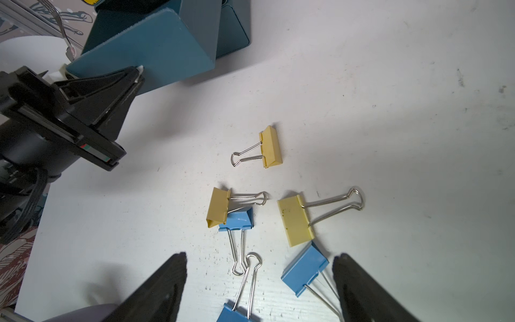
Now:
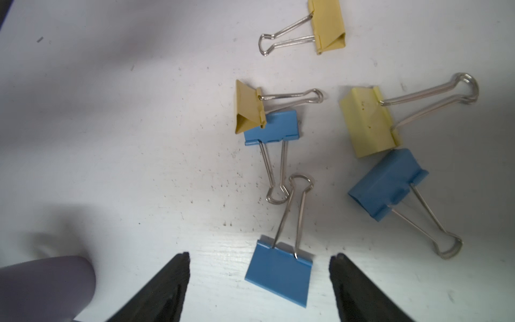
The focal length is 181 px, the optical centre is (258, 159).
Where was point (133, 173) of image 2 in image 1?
[152, 244]
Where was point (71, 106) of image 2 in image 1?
[121, 193]
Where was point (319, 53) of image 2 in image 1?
[266, 167]
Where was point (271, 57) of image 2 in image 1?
[238, 167]
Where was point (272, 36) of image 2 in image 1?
[239, 154]
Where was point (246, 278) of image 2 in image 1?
out of view
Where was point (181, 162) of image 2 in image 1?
[182, 238]
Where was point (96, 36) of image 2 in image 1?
[140, 147]
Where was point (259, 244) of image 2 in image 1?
[225, 307]
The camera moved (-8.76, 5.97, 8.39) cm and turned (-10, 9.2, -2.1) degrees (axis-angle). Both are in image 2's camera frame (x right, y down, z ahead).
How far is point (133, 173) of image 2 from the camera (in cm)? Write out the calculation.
Match in image 1: (152, 244)
Lens distortion: small, but non-square pixels can throw off triangulation
Depth ≈ 21.1 cm
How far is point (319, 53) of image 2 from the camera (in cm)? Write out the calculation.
Match in image 1: (266, 167)
Lens distortion: small, but non-square pixels can throw off triangulation
Depth ≈ 17.2 cm
